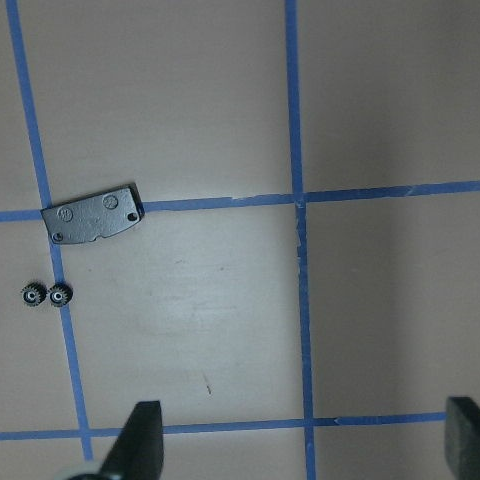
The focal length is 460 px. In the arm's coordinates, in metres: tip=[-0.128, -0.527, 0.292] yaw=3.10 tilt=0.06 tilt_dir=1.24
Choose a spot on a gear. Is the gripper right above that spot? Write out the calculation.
Gear: pixel (34, 294)
Going straight down, the gripper lands at: (284, 250)
Offset right in the picture ~ -0.246 m
Offset up in the picture ~ -0.039 m
Picture right, in the arm's axes = (cos(yaw), sin(yaw)) = (cos(3.10), sin(3.10)) = (-0.999, 0.042)
Picture up, in the arm's axes = (-sin(yaw), cos(yaw)) = (-0.042, -0.999)
Move = offset right * picture right + offset up * picture up = -0.246 * (-0.999, 0.042) + (-0.039) * (-0.042, -0.999) = (0.247, 0.029) m
New position = tip + move = (-0.128, -0.527) + (0.247, 0.029) = (0.119, -0.498) m
Distance to move = sqrt(0.247**2 + 0.029**2) = 0.249 m
Lined up (within 0.02 m)? 0.249 >= 0.02, so no
